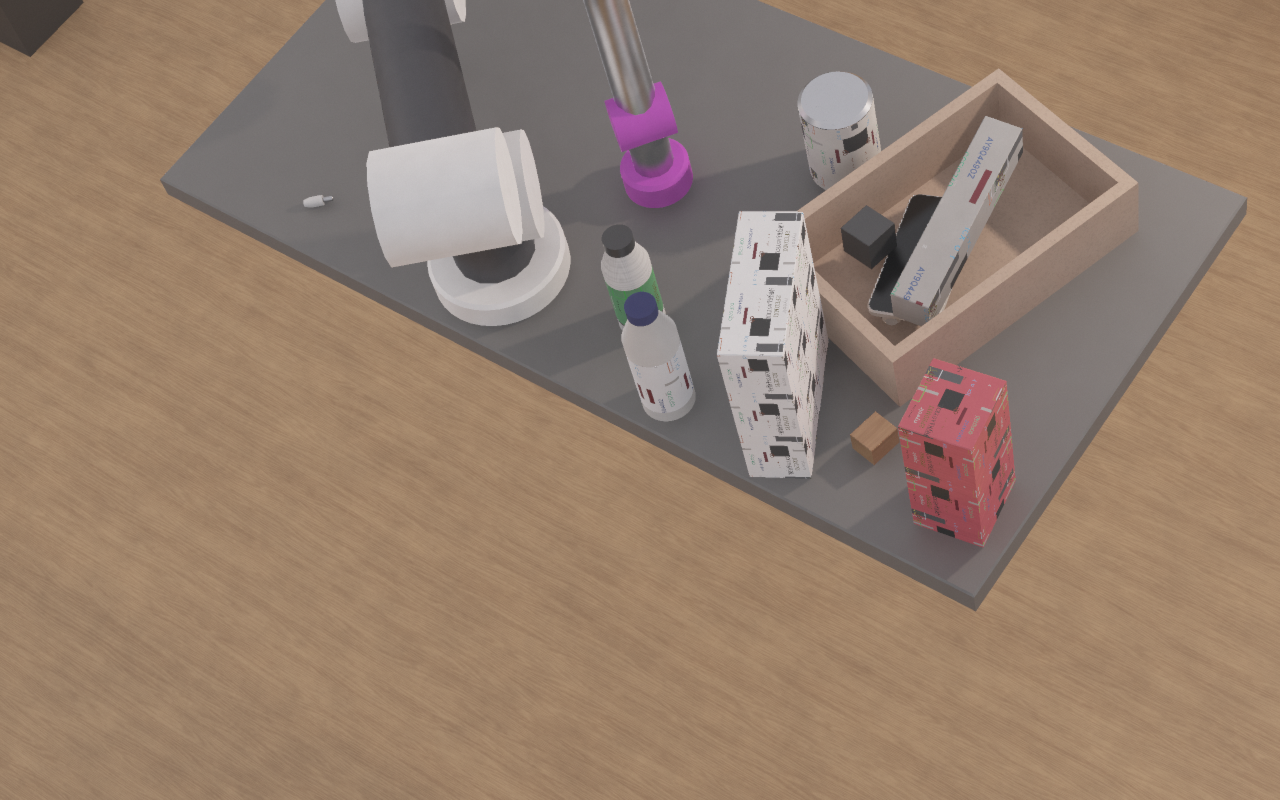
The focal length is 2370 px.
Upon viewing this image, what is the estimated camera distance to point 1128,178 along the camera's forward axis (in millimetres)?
2242

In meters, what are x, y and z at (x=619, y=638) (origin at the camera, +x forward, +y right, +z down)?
(3.207, -0.028, 0.323)

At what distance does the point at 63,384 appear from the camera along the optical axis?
3.623 metres

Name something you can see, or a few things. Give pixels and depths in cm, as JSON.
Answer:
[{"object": "box", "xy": [957, 222], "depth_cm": 223.1}, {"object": "plug", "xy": [317, 201], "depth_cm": 249.6}]

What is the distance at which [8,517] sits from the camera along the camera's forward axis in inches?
137.91

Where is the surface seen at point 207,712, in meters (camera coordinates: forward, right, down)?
(3.260, -0.596, 0.430)

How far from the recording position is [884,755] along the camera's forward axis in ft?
9.988

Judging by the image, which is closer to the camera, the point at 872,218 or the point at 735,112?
the point at 872,218

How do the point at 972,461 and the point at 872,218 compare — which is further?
the point at 872,218

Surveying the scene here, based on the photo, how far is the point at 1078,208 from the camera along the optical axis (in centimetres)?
232.3

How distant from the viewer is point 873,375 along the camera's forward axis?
2248 mm

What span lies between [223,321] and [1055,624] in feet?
4.470

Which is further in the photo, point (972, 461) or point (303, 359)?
point (303, 359)

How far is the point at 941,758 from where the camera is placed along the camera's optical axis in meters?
3.028

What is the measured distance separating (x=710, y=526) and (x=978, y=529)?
3.884ft

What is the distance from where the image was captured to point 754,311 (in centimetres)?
207.4

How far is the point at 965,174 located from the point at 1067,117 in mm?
1363

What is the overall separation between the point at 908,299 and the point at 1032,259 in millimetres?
123
